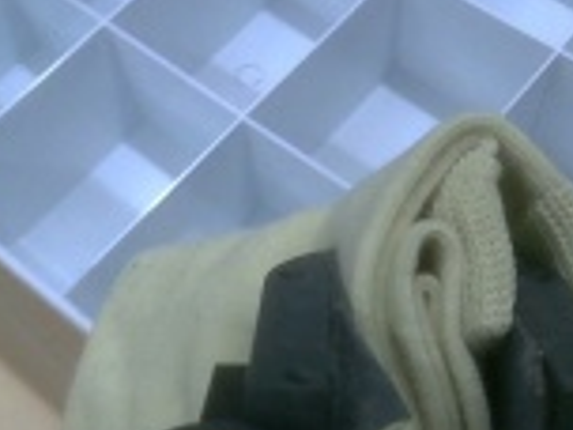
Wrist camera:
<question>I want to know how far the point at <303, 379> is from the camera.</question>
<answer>72 millimetres.</answer>
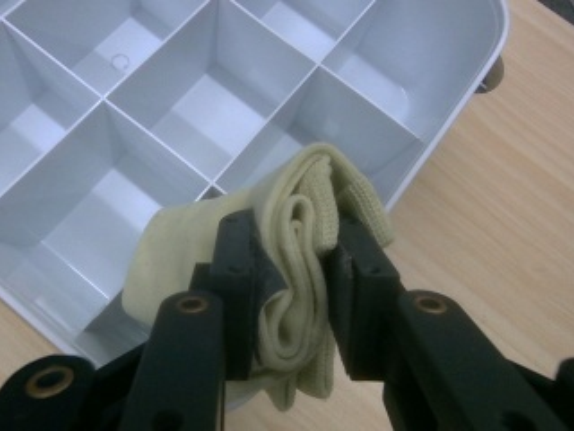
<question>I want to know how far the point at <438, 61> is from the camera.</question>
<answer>227 millimetres.</answer>
